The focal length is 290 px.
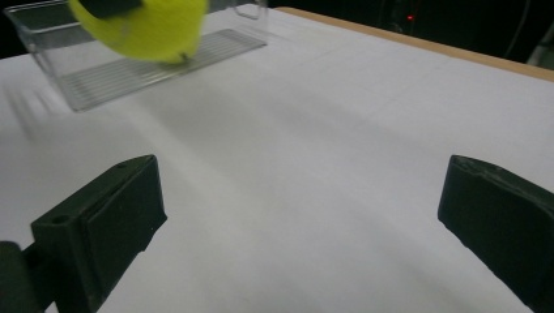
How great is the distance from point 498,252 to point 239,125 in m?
0.198

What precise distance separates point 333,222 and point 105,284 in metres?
0.128

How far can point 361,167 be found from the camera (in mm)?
203

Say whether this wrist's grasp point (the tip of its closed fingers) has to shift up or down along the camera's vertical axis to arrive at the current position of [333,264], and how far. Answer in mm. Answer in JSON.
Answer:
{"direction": "down", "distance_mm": 50}

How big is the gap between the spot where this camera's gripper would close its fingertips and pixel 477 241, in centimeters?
6.1

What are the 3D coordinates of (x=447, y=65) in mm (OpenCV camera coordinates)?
(202, -107, 333)

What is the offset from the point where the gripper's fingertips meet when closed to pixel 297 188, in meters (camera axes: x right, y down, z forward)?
(0.005, 0.015, 0.076)

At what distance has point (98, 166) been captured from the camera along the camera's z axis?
0.204 metres

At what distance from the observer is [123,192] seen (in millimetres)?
69

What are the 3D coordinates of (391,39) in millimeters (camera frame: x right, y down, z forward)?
(183, -186, 451)

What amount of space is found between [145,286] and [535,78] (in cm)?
41.1

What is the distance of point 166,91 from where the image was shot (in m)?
0.290

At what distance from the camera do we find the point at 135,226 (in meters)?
0.074

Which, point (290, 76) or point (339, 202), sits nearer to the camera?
point (339, 202)

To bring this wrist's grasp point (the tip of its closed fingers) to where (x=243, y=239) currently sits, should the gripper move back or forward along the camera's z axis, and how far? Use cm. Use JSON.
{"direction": "forward", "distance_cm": 4.7}

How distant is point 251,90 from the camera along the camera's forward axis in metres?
0.291

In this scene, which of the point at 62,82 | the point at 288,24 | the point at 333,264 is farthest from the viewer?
the point at 288,24

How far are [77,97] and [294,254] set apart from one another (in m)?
0.265

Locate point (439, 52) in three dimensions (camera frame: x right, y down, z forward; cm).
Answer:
(22.8, -14.5, 39.4)

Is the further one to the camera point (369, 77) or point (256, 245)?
point (369, 77)

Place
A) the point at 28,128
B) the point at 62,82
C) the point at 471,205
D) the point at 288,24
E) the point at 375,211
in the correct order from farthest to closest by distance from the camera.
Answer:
the point at 288,24
the point at 62,82
the point at 28,128
the point at 375,211
the point at 471,205

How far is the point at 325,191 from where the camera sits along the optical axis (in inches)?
7.32

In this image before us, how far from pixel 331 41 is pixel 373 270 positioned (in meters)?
0.340

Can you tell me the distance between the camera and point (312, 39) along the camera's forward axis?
40.4 centimetres

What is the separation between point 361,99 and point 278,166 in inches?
4.85

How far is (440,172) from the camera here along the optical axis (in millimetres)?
198

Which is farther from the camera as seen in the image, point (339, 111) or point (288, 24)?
point (288, 24)
